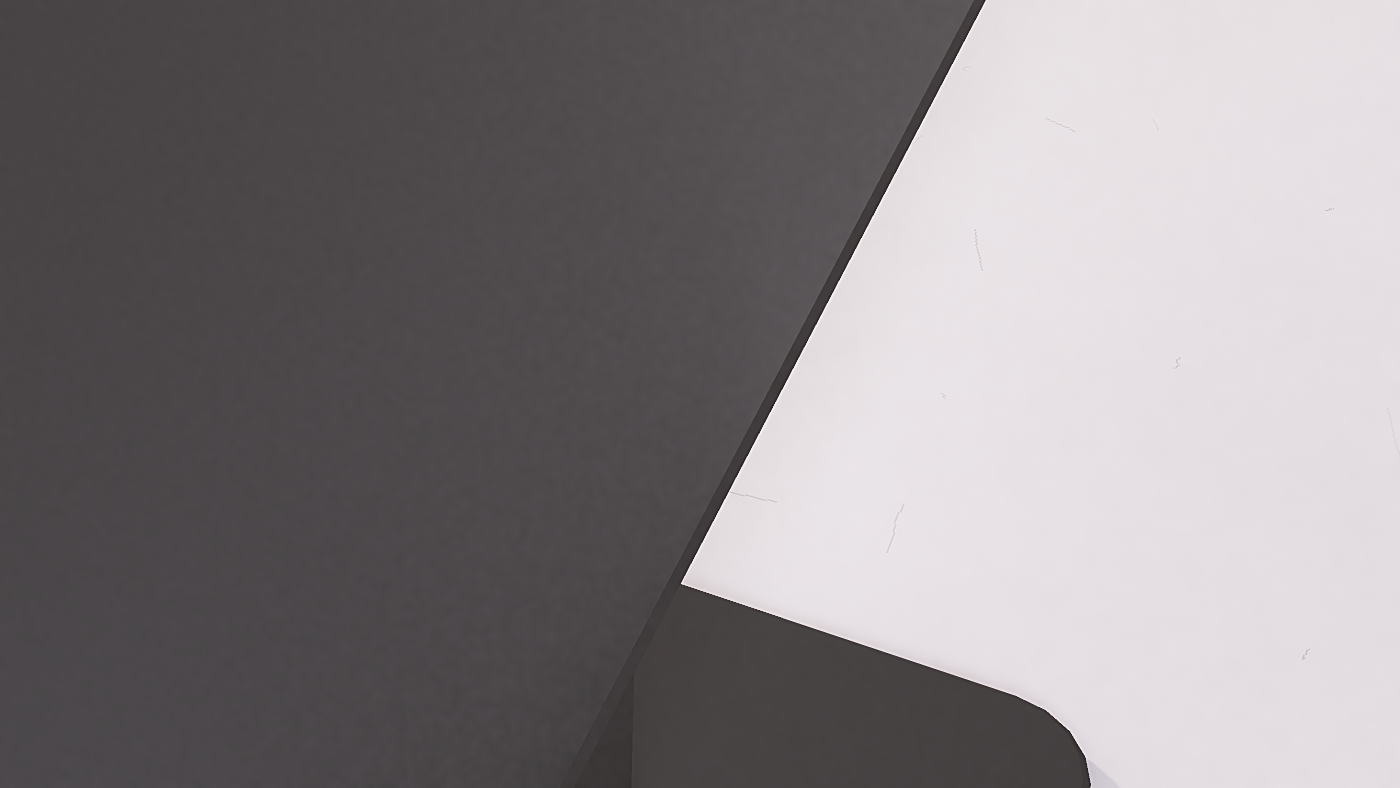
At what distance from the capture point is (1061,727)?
2.700 feet

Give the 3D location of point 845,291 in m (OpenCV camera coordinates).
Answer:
(0.039, -0.027, 0.928)

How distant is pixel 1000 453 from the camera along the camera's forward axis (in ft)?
2.927

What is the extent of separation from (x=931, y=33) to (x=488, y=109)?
0.295 m

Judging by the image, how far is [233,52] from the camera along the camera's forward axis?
0.404 meters

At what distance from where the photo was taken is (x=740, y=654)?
0.834 metres

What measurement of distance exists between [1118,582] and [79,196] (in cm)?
52.3

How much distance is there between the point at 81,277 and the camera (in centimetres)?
38.2

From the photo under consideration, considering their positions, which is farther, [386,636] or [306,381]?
[386,636]

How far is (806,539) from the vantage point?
871 mm

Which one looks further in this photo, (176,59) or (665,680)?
(665,680)

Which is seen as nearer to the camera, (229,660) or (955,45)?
(229,660)

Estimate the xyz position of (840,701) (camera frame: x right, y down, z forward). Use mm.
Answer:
(33, 72, 826)

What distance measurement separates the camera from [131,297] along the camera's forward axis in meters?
0.397

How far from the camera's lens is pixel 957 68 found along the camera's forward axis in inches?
38.86

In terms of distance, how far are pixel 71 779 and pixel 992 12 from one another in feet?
2.035

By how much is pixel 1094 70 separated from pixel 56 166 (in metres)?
0.649

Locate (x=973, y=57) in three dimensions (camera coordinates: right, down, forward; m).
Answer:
(0.077, -0.095, 0.990)

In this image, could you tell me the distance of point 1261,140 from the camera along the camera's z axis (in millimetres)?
971

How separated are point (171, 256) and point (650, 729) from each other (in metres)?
0.428

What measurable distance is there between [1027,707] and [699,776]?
0.263 ft

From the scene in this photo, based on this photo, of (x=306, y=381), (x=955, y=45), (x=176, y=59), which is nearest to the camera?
(x=176, y=59)

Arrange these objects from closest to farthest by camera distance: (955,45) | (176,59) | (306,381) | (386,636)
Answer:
(176,59), (306,381), (386,636), (955,45)
